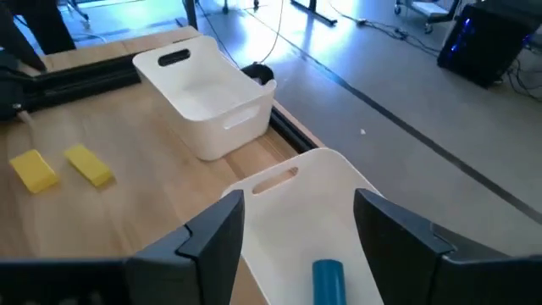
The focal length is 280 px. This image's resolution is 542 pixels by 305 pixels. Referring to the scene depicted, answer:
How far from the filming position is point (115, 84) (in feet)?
1.59

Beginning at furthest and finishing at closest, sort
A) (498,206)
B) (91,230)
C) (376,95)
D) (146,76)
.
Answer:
(376,95) > (498,206) > (146,76) > (91,230)

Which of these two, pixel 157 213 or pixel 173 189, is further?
pixel 173 189

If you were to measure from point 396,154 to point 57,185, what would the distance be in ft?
5.39

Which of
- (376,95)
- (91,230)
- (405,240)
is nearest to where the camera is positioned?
(405,240)

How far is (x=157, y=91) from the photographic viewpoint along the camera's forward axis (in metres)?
0.37

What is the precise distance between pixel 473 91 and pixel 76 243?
2683mm

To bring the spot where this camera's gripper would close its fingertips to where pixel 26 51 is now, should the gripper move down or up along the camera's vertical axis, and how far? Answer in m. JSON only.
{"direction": "up", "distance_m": 0.109}

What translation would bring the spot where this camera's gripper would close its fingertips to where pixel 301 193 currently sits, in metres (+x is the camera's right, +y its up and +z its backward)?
(0.020, -0.030, -0.223)

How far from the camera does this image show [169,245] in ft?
0.21

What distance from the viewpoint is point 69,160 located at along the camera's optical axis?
35.8 centimetres

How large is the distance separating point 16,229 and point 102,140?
148mm

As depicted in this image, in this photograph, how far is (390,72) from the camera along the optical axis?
2.31m

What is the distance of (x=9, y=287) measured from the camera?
0.119ft

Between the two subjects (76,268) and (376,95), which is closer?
(76,268)

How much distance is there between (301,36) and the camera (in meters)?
2.70

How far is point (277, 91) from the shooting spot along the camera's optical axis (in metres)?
2.03

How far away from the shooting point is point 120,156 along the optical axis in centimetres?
38.3

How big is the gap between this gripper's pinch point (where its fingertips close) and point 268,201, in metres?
0.20

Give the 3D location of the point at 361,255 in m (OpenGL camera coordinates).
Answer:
(0.094, -0.114, -0.304)

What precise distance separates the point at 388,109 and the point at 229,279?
206.0 cm

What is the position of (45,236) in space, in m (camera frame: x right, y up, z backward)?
(-0.254, -0.092, -0.298)

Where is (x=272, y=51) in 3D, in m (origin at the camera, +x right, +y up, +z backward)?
(-0.039, 0.910, -2.452)

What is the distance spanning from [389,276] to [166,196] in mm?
316

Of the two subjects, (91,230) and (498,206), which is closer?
(91,230)

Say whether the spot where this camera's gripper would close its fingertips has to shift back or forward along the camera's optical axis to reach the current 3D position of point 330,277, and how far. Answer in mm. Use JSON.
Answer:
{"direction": "forward", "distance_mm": 152}

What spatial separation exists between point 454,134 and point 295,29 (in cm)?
181.9
